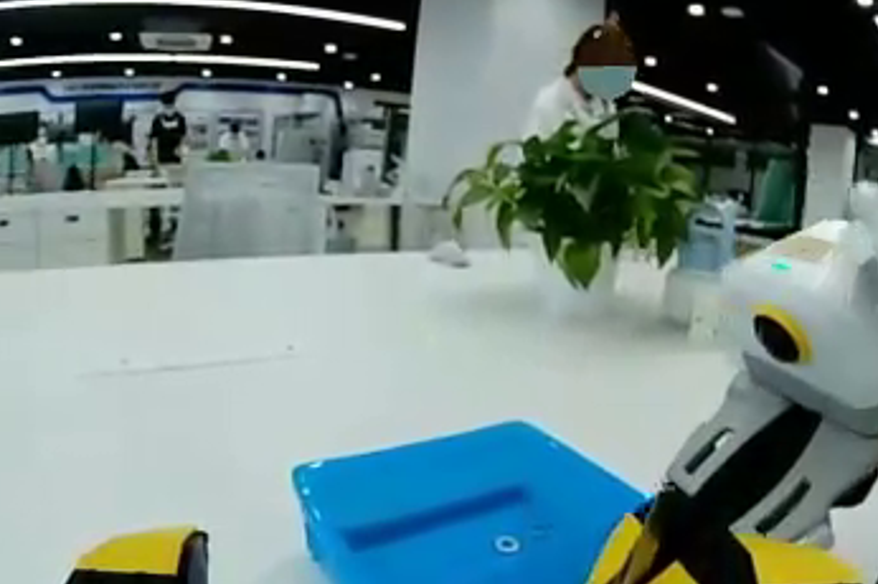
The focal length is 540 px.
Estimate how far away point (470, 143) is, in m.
3.201
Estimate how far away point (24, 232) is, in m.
1.866
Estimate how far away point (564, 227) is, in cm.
77.9
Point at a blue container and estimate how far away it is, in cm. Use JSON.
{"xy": [455, 534], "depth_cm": 30.8}
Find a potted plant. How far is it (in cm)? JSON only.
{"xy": [602, 189], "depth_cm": 74.4}
